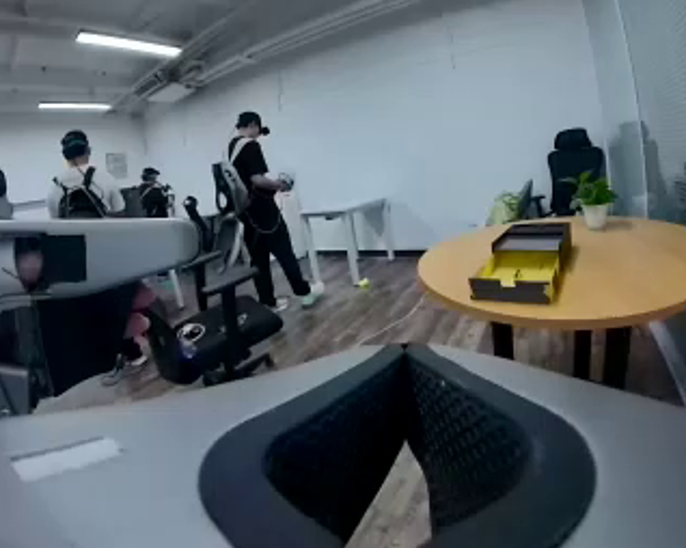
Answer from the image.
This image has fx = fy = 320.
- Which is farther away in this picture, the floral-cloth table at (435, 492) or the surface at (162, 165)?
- Can't see any floral-cloth table.
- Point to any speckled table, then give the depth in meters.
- Not in frame.
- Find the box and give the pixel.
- (529, 262)
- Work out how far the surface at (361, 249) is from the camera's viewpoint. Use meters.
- About 4.14 m.
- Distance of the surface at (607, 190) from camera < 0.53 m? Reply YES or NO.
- NO.
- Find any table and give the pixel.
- (635, 262)
